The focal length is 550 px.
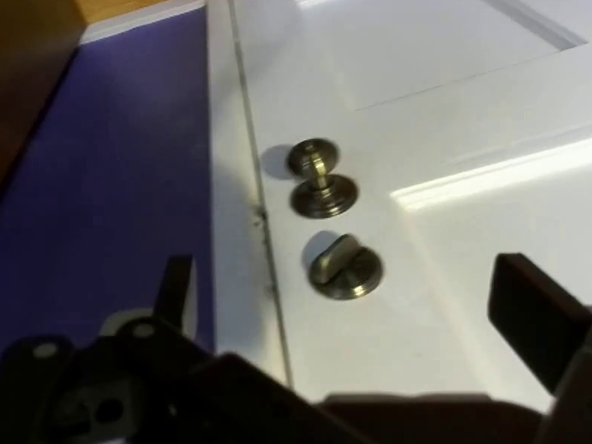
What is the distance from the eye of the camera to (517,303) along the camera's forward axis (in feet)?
0.500

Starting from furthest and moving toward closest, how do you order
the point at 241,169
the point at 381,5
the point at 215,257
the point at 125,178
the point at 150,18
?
1. the point at 150,18
2. the point at 381,5
3. the point at 125,178
4. the point at 241,169
5. the point at 215,257

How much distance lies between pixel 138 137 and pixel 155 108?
0.088 metres

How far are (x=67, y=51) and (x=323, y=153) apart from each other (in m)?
0.862

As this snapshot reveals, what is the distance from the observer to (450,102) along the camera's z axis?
65.3 centimetres

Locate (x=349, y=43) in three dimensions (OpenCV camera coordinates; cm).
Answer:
(8.2, -28.2, 87.7)

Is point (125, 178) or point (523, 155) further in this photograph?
point (125, 178)

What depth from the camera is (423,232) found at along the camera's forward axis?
20.18 inches

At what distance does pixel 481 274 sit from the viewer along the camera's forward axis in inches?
18.10

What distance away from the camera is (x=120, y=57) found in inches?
43.94

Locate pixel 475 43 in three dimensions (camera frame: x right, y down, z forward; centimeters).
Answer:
(23.8, -24.0, 76.0)

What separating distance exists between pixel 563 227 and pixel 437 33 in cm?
43.3

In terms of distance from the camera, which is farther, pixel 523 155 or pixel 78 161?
pixel 78 161

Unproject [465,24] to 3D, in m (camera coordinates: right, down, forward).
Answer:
(0.243, -0.286, 0.818)

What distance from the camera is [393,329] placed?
419 millimetres

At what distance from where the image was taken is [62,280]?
0.557 metres

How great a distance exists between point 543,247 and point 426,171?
0.135 m

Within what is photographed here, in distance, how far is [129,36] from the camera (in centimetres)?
121.8

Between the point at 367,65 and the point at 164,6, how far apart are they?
0.691 meters

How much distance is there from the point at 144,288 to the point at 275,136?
27.5 cm

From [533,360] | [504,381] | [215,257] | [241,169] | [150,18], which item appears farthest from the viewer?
[150,18]

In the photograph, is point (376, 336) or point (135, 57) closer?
point (376, 336)

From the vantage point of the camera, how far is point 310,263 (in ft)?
1.598
